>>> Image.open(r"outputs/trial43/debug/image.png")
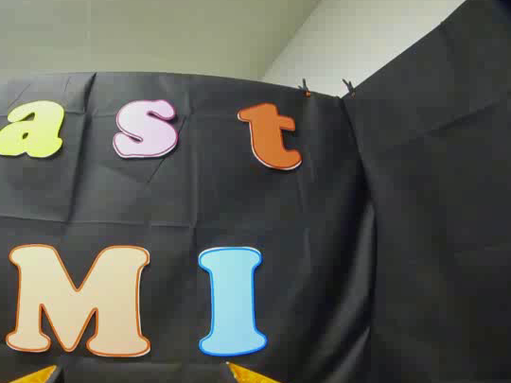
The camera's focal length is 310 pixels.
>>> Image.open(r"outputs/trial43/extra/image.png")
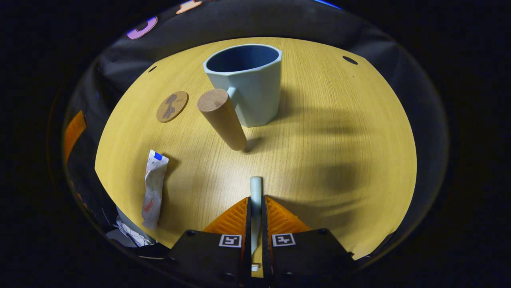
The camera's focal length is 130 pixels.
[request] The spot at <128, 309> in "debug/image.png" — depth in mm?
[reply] 627 mm
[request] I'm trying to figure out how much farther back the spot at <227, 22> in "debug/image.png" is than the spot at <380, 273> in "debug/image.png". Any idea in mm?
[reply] 1493 mm
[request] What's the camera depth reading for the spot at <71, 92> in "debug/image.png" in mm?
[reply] 967 mm
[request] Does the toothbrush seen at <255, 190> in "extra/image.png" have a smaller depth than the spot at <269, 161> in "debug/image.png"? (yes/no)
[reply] Yes
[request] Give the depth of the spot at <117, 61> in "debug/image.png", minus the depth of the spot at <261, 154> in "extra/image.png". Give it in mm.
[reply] 2236 mm
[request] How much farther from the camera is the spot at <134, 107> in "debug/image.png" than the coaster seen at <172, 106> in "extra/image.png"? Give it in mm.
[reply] 801 mm
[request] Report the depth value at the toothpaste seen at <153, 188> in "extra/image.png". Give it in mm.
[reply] 129 mm
